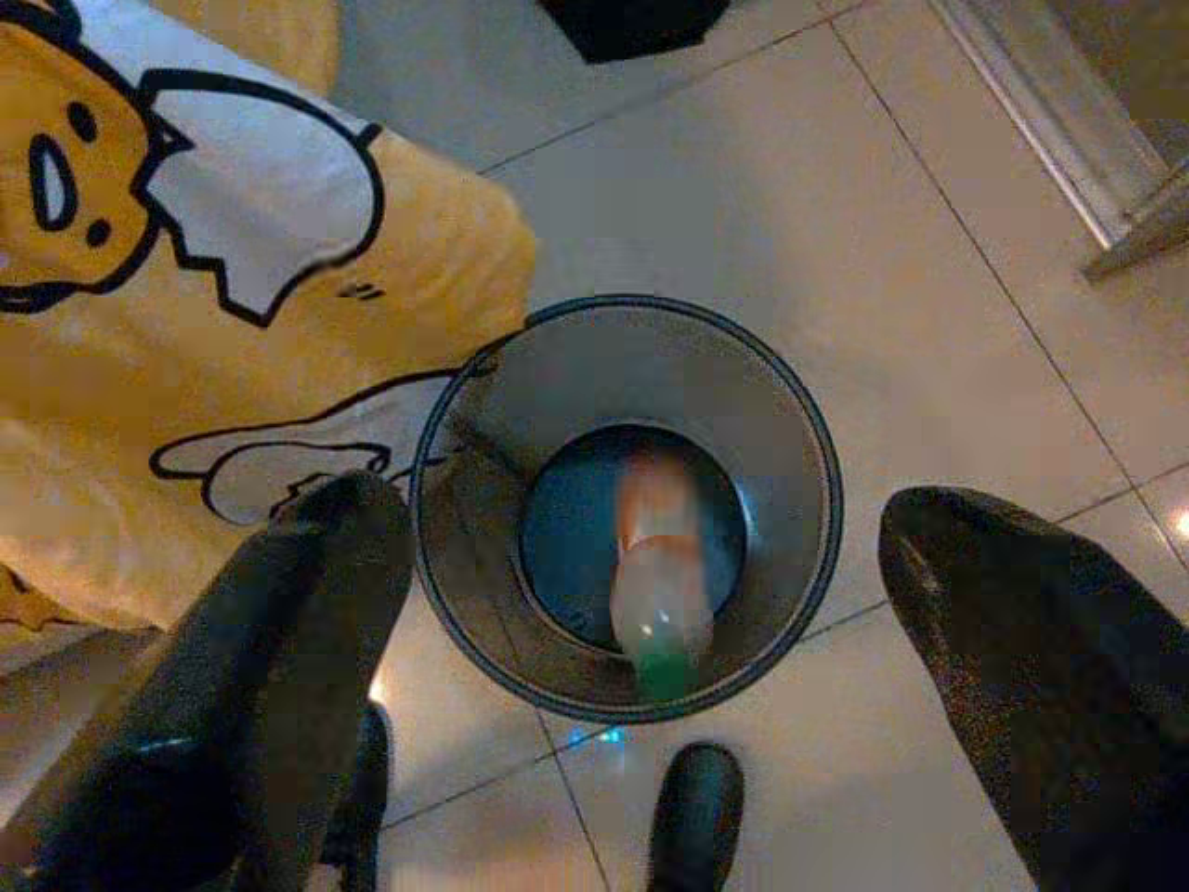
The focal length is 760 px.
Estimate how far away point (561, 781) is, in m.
0.624
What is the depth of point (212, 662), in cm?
6.1
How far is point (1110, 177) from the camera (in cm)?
69.9
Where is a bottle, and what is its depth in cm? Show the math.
Position in the image: (662, 617)
Endpoints: (615, 577), (703, 577)
Size in the image = 703 − 615 = 88 px
Real size ≈ 6.2 cm
Depth = focal length × real size ÷ size in the image = 760 × 6.2 ÷ 88 = 53.5 cm
